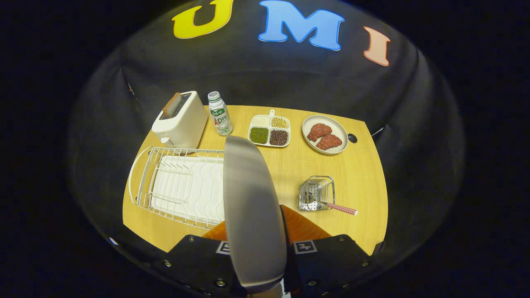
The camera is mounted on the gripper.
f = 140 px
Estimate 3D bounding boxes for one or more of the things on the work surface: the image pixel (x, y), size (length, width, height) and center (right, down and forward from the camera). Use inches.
- metal wire basket: [316, 189]; [5.6, 4.6, 3.2]; [6.5, 5.6, 13.9] in
- white round plate: [338, 129]; [8.2, 7.5, 1.0]; [9.8, -2.9, 20.3] in

